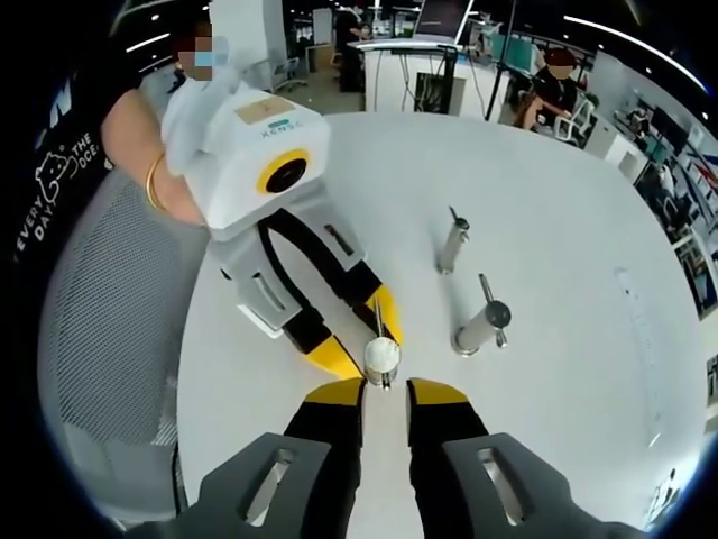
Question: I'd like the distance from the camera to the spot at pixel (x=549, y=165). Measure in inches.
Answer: 14.1 inches

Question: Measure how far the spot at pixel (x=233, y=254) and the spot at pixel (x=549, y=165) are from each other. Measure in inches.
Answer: 21.6 inches

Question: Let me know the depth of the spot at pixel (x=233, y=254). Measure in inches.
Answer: 4.6 inches

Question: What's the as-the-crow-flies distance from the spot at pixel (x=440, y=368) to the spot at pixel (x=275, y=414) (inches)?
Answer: 5.4 inches

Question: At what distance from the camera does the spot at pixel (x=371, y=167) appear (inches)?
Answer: 12.3 inches

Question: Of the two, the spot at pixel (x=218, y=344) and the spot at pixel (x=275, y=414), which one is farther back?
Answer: the spot at pixel (x=218, y=344)

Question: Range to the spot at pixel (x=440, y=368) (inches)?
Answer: 6.9 inches

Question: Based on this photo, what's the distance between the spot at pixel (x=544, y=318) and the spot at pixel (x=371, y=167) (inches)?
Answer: 11.3 inches

